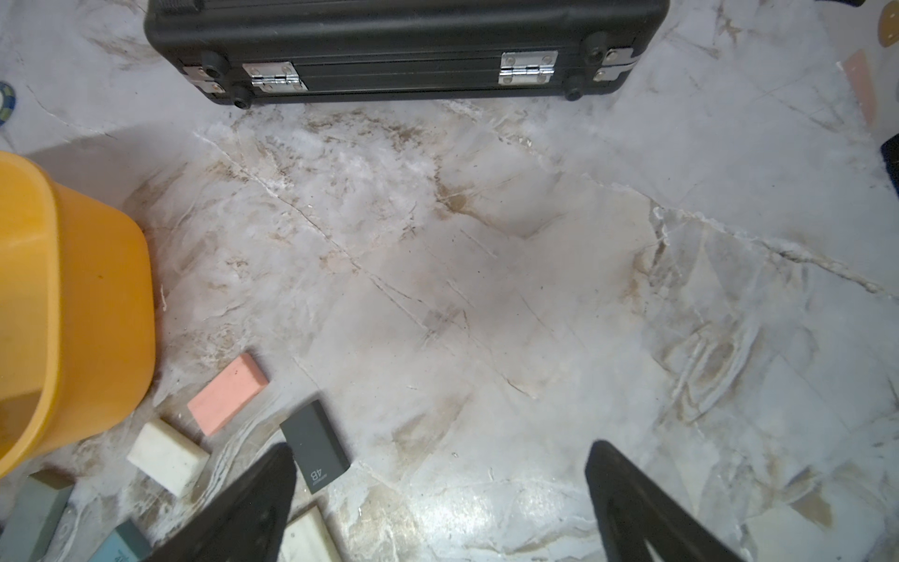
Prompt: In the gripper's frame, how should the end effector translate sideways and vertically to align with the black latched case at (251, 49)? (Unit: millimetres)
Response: The gripper should go 115 mm to the left and 118 mm up.

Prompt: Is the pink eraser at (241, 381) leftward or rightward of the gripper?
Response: For the pink eraser at (241, 381), it's left.

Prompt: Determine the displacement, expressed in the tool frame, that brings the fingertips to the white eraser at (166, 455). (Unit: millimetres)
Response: In the end effector's own frame, reaching the white eraser at (166, 455) takes a move of 173 mm to the left, 92 mm down and 67 mm forward.

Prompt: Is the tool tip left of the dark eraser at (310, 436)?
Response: no

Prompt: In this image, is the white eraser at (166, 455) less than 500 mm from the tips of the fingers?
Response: yes

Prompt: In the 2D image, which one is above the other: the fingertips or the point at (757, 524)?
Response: In the 2D image, the fingertips are above the point at (757, 524).

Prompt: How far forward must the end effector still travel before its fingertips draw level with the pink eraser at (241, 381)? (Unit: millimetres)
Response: It's 89 mm.

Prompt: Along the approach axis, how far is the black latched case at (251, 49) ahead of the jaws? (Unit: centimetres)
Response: 15.9 cm forward.

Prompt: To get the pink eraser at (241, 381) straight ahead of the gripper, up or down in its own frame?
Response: For pointing at the pink eraser at (241, 381), the required vertical shift in gripper coordinates is down.

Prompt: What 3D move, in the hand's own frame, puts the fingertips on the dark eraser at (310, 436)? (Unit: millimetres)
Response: The fingertips will meet the dark eraser at (310, 436) after a gripper-frame move of 81 mm to the left, 78 mm down and 69 mm forward.

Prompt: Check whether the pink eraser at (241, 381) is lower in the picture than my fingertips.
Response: No.

